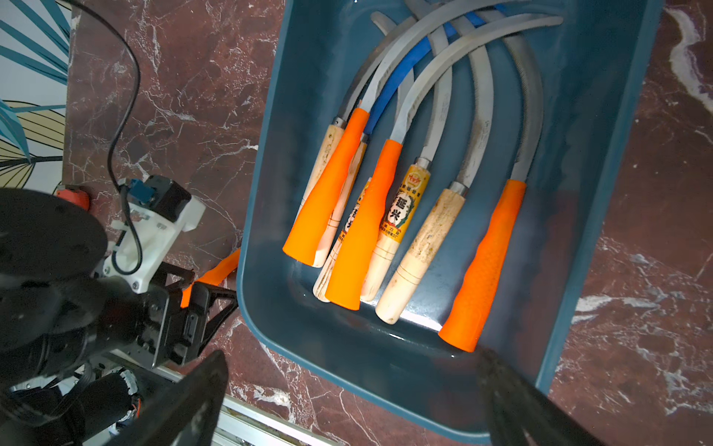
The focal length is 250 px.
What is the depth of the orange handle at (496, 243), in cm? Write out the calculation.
Real size ≈ 14.5 cm
Opposite edges: (454, 346), (522, 182)
Size in pixels = √((522 − 454)² + (346 − 182)²) = 178 px
Depth = focal length × real size ÷ size in pixels = 250 × 14.5 ÷ 178 = 20.4 cm
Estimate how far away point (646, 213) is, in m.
0.20
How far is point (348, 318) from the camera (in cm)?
26.5
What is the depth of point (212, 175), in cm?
33.7
